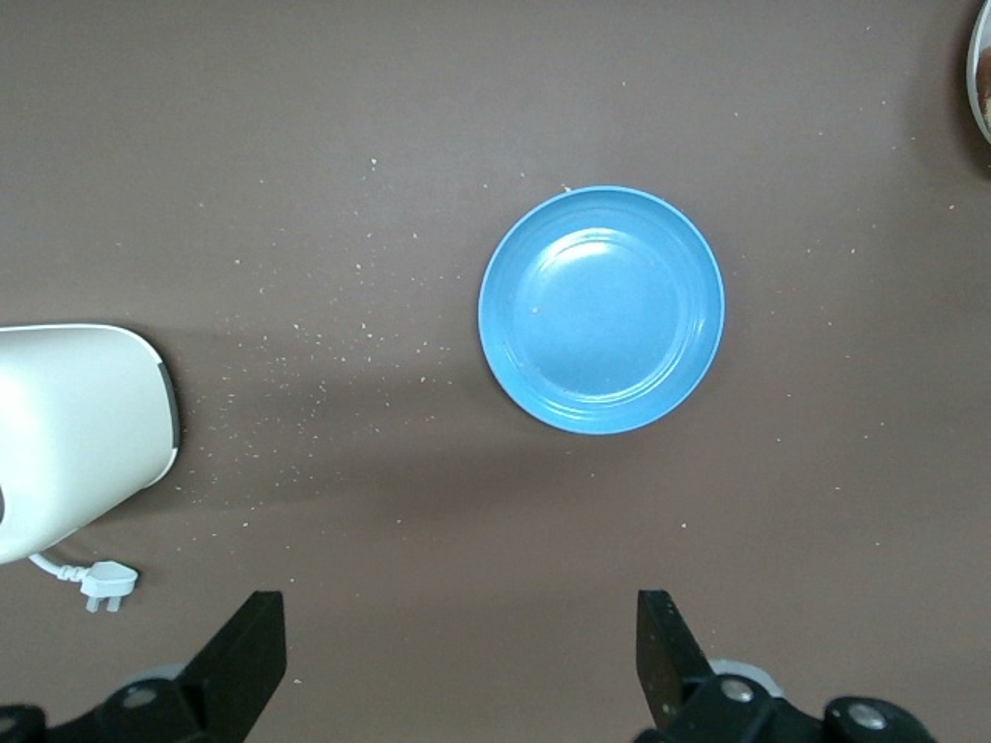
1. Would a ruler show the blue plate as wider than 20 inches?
No.
